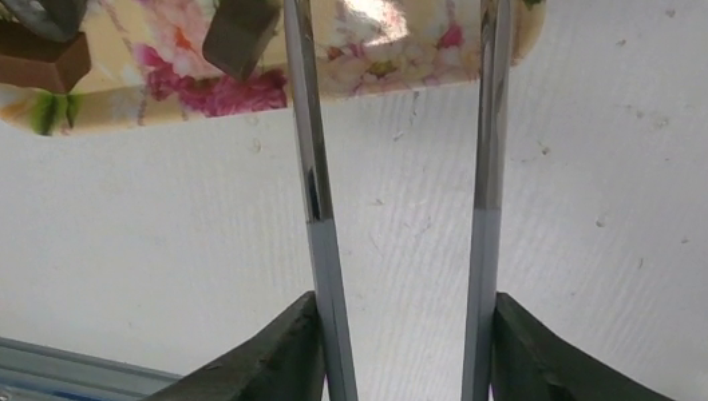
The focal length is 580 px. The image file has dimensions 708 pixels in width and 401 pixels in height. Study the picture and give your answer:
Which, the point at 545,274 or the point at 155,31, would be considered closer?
the point at 155,31

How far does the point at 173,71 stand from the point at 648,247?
0.203 meters

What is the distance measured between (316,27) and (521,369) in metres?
0.143

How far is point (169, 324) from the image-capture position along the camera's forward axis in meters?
0.339

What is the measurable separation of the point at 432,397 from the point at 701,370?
14.6 cm

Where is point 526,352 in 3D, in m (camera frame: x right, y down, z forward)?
(0.029, 0.026, 0.095)

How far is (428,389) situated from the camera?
0.329m

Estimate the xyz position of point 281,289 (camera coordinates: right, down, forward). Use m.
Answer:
(-0.036, 0.046, 0.299)

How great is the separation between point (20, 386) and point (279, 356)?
41.4 centimetres

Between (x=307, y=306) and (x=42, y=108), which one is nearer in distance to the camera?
(x=307, y=306)

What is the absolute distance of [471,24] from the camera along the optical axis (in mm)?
189

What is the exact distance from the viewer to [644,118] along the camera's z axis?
0.647ft

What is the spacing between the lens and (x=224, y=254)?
291 mm

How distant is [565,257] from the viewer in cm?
24.4

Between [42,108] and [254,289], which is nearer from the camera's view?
[42,108]

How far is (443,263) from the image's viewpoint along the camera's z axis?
0.862 ft

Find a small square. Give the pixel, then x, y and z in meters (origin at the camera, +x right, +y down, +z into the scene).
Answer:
(242,34), at (-0.034, -0.052, 0.188)

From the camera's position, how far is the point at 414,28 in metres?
0.194
